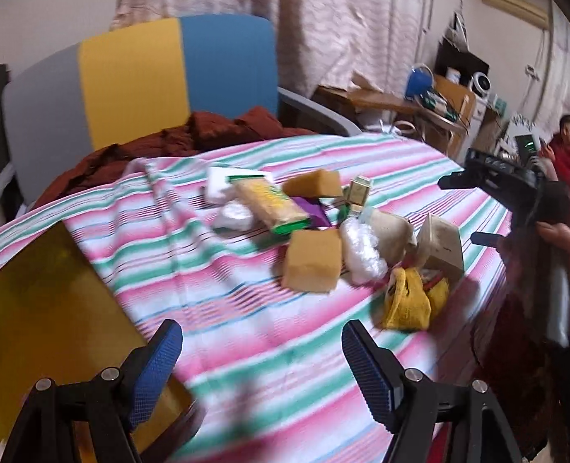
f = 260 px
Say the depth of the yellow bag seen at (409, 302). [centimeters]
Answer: Roughly 21.5 centimeters from the viewpoint.
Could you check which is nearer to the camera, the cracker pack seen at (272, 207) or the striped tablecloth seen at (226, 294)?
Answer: The striped tablecloth sits closer.
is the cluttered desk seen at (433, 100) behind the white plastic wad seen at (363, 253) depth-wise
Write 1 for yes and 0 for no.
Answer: 1
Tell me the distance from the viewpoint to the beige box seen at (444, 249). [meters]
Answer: It's 0.259 meters away.
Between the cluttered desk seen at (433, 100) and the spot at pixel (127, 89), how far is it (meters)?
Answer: Looks like 1.762 meters.
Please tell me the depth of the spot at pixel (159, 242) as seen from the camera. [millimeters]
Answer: 281 millimeters, roughly.
